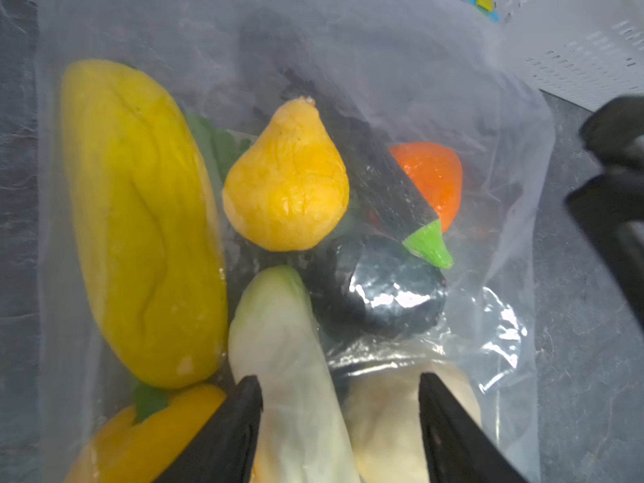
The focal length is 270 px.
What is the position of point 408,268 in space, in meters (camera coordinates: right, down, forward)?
(0.044, 0.013, 0.136)

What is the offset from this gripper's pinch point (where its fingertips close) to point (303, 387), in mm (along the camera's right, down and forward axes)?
(-11, 6, 17)

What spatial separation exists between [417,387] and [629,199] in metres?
0.104

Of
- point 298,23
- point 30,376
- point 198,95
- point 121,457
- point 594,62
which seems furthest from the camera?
point 594,62

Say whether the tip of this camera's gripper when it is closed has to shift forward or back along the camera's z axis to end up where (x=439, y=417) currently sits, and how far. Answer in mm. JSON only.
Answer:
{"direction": "back", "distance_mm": 18}

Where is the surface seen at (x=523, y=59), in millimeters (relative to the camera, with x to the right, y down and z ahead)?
(171, -144, 220)

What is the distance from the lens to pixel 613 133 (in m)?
0.084

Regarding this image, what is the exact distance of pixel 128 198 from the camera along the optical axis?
9.9cm

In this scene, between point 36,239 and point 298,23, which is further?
point 298,23

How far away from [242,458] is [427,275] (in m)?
0.106

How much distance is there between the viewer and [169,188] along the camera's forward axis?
103mm

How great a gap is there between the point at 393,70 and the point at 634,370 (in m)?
0.457

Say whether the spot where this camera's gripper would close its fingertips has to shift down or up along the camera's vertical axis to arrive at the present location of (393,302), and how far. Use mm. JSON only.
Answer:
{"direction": "up", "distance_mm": 22}

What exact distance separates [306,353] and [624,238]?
11.4 centimetres

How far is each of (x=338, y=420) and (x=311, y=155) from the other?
4.11 inches

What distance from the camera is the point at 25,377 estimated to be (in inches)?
4.68

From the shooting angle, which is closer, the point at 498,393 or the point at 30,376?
the point at 30,376

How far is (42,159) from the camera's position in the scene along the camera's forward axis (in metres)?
0.125

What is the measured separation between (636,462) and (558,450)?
0.174 meters

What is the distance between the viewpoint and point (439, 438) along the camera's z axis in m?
0.078

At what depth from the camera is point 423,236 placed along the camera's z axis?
0.453 ft

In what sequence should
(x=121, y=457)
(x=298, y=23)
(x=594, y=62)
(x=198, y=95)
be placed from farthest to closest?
(x=594, y=62)
(x=298, y=23)
(x=198, y=95)
(x=121, y=457)

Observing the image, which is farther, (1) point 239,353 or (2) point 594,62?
(2) point 594,62

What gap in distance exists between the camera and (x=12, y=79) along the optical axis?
0.404 ft

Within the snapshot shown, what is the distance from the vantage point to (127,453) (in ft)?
0.312

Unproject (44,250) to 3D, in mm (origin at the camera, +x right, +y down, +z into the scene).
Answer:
(-120, 4, 124)

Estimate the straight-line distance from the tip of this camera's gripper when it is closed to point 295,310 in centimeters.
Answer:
3.7
